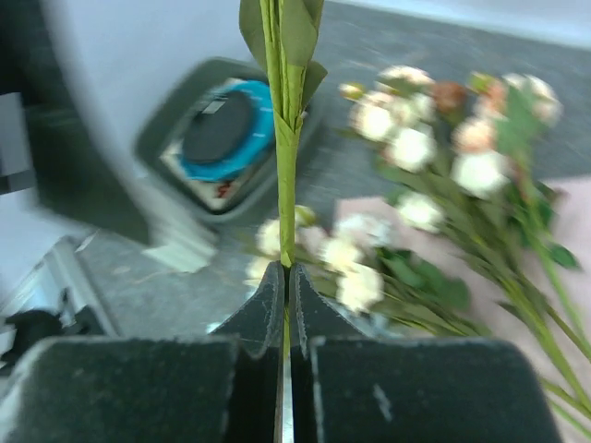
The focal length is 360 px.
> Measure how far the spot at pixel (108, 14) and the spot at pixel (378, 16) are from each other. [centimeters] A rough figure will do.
about 47 cm
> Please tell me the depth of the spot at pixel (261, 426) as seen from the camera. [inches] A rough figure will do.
about 2 in
